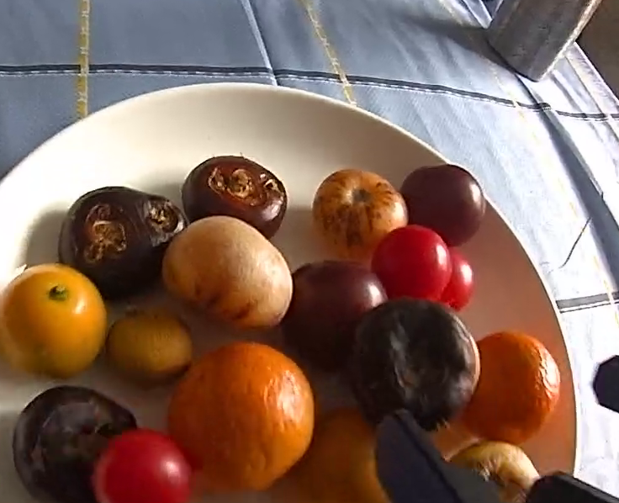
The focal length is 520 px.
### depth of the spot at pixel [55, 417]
0.131 m

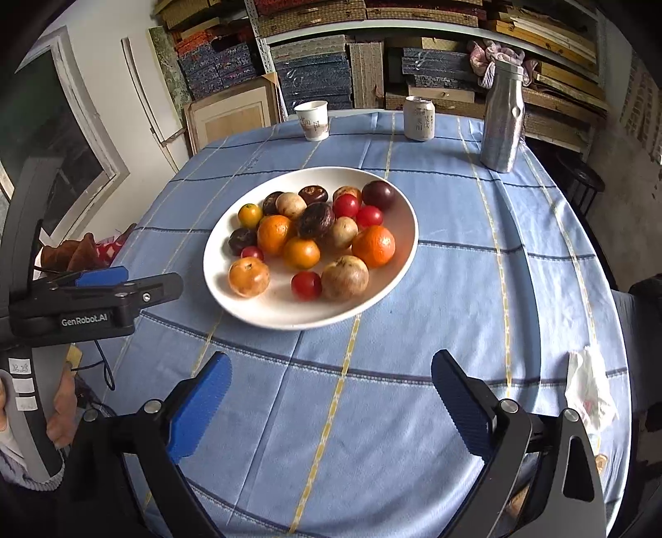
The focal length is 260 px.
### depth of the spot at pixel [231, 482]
0.167 m

